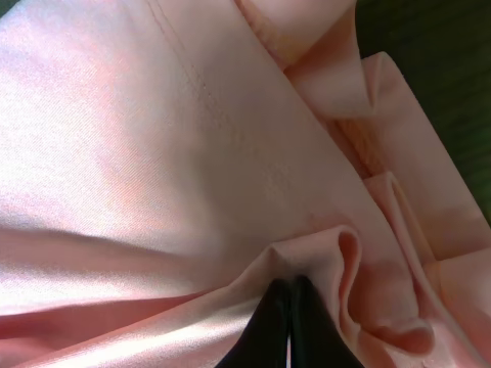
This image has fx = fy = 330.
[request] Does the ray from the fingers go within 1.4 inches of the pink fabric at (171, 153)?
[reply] no
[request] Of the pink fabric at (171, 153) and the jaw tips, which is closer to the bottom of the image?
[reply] the jaw tips
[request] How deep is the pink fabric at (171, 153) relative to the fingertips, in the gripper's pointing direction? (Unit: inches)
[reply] 0.7 inches
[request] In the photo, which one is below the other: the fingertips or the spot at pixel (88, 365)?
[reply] the spot at pixel (88, 365)
